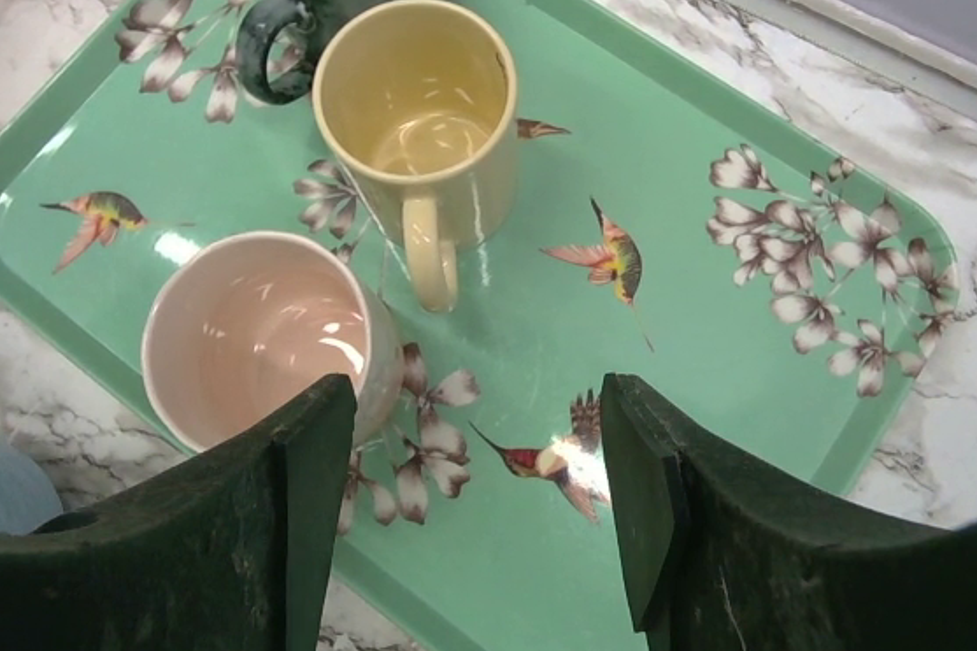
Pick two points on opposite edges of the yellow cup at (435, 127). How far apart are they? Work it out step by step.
Actual size: about 11.3 cm
Edges: (368, 12), (495, 228)
Size in the image = sqrt((495 - 368)^2 + (228 - 12)^2) = 251 px
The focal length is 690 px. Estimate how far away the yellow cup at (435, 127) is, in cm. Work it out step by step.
Depth = focal length * actual size / size in the image = 690 * 11.3 / 251 = 31.1 cm
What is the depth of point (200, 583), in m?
0.07
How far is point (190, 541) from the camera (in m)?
0.07
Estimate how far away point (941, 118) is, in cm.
37.3
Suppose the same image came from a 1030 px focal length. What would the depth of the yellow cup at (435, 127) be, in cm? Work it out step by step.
Depth = focal length * actual size / size in the image = 1030 * 11.3 / 251 = 46.4 cm
